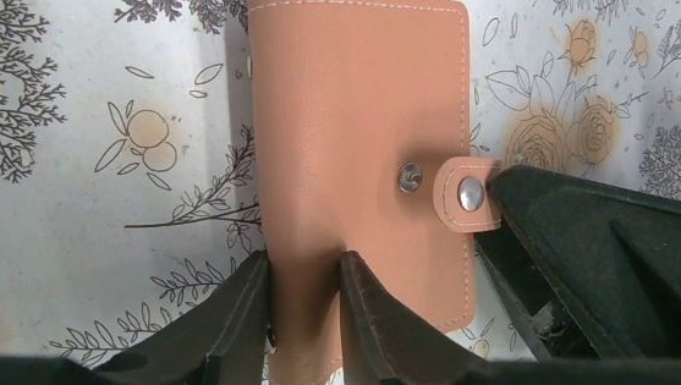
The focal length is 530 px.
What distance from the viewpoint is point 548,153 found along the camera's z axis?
220 mm

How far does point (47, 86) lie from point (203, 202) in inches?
1.86

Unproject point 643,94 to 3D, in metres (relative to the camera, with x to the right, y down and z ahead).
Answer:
(0.143, -0.046, 0.255)

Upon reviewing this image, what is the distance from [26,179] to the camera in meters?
0.117

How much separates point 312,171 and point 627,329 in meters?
0.097

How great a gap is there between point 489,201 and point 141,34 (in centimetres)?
10.8

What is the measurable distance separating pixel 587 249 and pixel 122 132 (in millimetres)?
130

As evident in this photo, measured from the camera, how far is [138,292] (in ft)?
0.438

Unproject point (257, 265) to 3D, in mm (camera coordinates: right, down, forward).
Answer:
(-21, 18, 128)

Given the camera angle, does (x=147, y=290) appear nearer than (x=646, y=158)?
Yes

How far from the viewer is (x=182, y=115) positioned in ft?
0.445

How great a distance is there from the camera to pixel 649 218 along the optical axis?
0.155 meters

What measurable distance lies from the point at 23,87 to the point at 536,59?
0.587ft

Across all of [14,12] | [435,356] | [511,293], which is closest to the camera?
[435,356]

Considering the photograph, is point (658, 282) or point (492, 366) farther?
point (658, 282)

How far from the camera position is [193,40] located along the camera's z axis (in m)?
0.135

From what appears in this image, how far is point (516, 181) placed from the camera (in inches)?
6.02

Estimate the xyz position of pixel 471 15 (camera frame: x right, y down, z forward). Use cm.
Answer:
(4.6, -6.3, 18.9)

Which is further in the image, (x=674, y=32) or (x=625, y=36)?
(x=674, y=32)

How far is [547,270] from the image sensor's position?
151mm

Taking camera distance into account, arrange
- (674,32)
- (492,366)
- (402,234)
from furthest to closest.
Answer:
(674,32) > (402,234) > (492,366)

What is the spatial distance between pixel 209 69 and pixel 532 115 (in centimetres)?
13.3

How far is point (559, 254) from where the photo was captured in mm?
150
